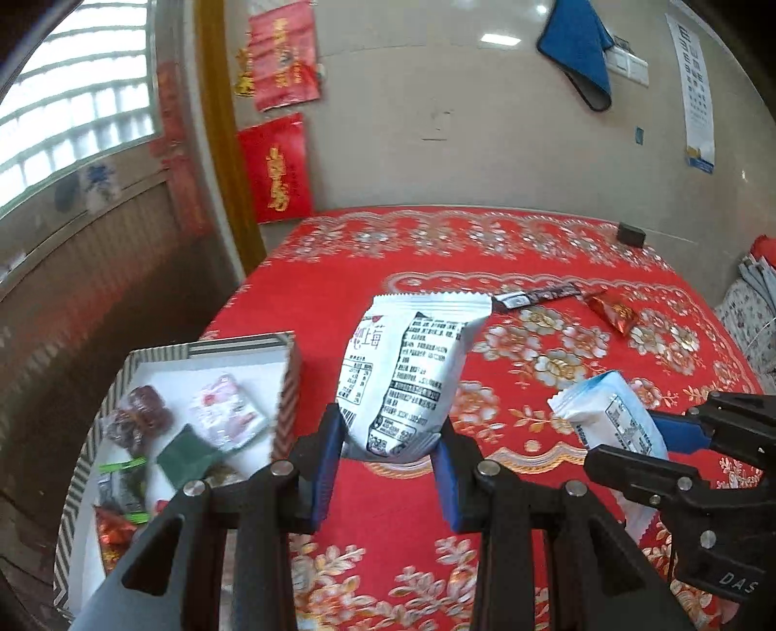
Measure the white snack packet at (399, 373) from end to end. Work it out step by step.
Physical size ≈ 6.7 cm
Edges: (364, 460), (433, 293)
Apparent size = sqrt((433 - 364)^2 + (460 - 293)^2) = 181 px
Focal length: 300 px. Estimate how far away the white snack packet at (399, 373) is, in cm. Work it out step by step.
Distance = focal length * physical size / apparent size = 300 * 6.7 / 181 = 11.1 cm
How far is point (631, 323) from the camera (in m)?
0.27
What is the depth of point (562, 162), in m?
0.52
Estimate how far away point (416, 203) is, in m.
0.65
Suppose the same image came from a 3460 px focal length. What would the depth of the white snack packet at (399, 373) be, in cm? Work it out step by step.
Distance = focal length * physical size / apparent size = 3460 * 6.7 / 181 = 128.1 cm
